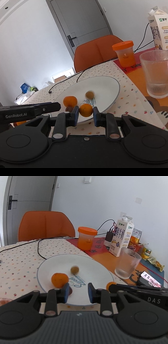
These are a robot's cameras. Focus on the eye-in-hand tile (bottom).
> In this picture, how far from the camera is the small yellow-brown round fruit @ (74, 269)?
[a] 0.12 m
[b] 0.19 m
[c] 0.29 m
c
> In this picture, how far from the camera is the white plate @ (92, 266)?
[a] 0.33 m
[b] 0.52 m
a
> In this picture, how far from the camera is pixel (47, 342)?
[a] 0.03 m
[b] 0.02 m
a
> In this picture, how far from the camera is the orange chair @ (45, 225)?
[a] 1.46 m
[b] 0.34 m
[c] 0.70 m
c
> In this picture, how far from the camera is pixel (138, 228)?
[a] 0.67 m
[b] 1.05 m
a
> In this picture, how far from the camera is pixel (28, 189)?
[a] 2.18 m
[b] 3.12 m
[c] 1.06 m
[d] 1.52 m
c
> Tell me if pixel (40, 209) is farther away than pixel (85, 253).
[a] No
[b] Yes
b
> Compute the depth of pixel (50, 245) in camera coordinates.
[a] 0.46 m
[b] 0.86 m
a
